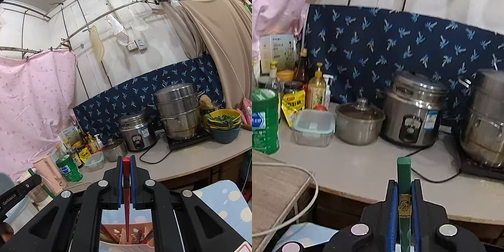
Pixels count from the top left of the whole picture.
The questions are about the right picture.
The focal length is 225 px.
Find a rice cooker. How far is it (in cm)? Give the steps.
Position in the image: (414, 112)
Endpoints: (383, 103), (441, 116)
Span in the image = sqrt((441 - 383)**2 + (116 - 103)**2) = 59 px
True span ~ 22.4 cm
Depth = focal length * true span / span in the image = 225 * 22.4 / 59 = 85.4 cm
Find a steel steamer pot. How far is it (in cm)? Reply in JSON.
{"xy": [502, 116], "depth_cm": 69.9}
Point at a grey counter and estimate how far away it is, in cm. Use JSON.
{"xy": [367, 167], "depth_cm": 70.0}
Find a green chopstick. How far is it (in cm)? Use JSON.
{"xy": [403, 178], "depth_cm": 11.4}
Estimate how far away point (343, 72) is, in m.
1.103
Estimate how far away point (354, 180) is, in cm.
62.8
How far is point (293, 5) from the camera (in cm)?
80.4
